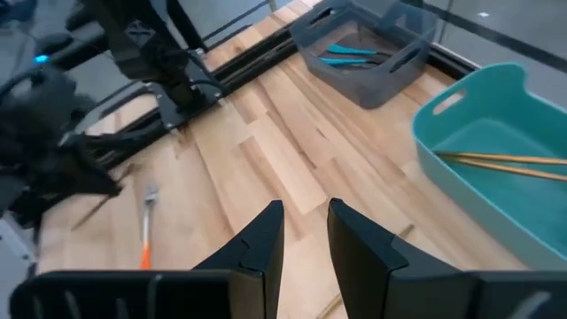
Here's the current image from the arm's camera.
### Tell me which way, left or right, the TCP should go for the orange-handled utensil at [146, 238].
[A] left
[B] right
A

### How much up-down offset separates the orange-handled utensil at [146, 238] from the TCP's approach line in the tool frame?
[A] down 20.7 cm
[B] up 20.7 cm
A

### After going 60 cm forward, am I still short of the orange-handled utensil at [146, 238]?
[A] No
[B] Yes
A

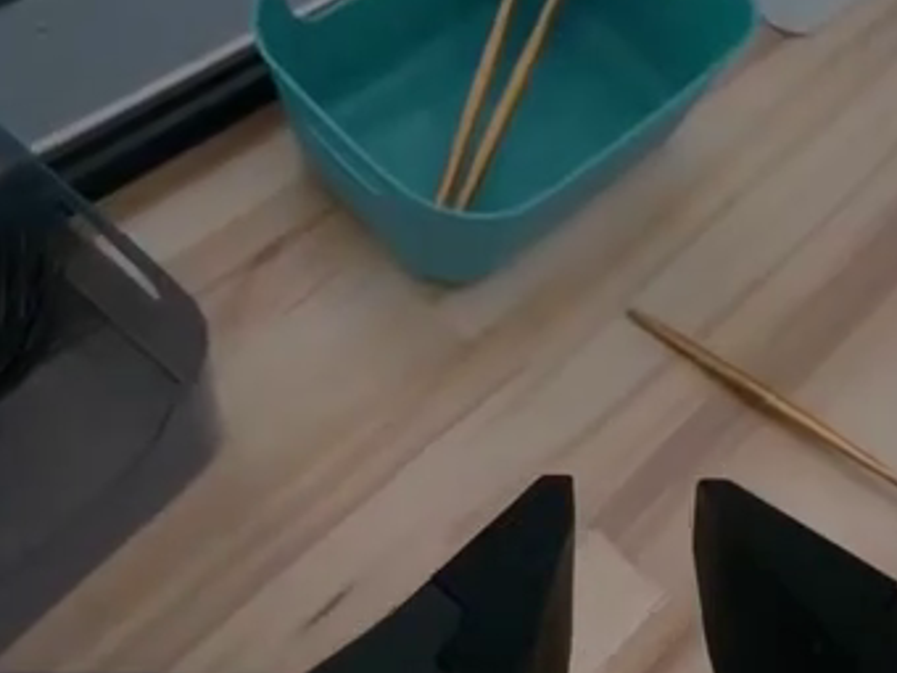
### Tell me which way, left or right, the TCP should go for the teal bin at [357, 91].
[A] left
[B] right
A

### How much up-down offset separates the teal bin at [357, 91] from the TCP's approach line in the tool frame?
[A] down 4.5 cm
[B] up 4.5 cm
B

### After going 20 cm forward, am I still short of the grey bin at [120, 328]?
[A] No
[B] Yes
B

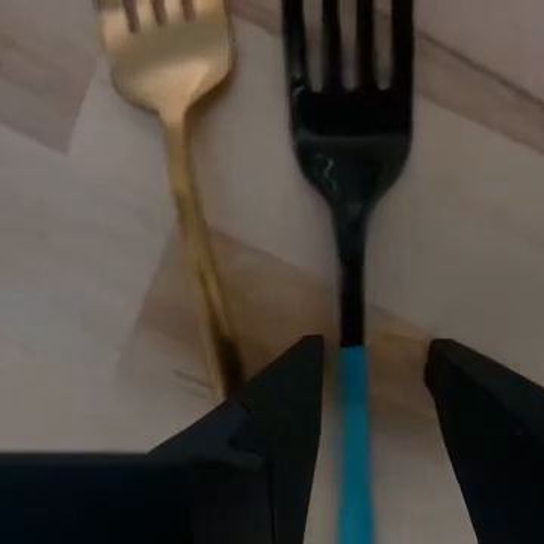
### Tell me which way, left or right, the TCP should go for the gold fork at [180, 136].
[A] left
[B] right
A

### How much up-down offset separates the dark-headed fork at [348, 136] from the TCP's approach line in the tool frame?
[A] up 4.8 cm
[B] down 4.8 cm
A

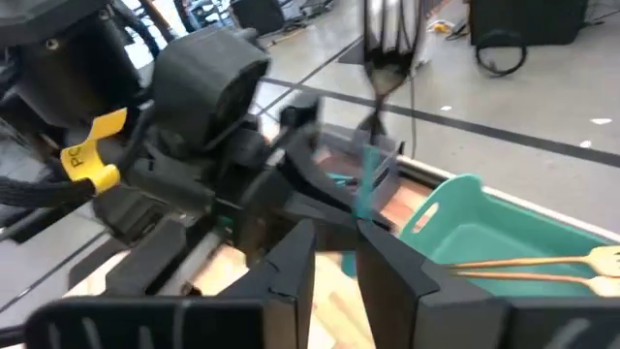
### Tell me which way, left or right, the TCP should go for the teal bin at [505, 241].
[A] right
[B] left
A

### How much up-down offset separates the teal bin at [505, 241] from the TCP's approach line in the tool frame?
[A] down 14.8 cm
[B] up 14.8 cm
A

